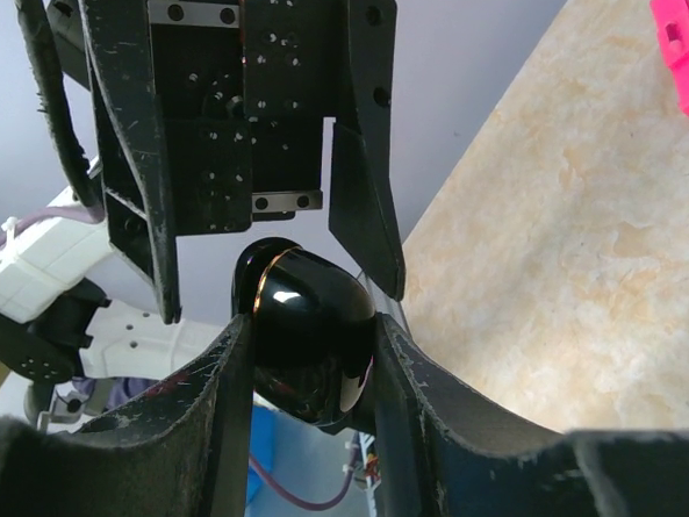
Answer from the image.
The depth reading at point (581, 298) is 40.3 centimeters.
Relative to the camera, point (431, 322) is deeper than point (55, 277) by 19.4 centimeters.
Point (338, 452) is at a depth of 65.8 centimeters.
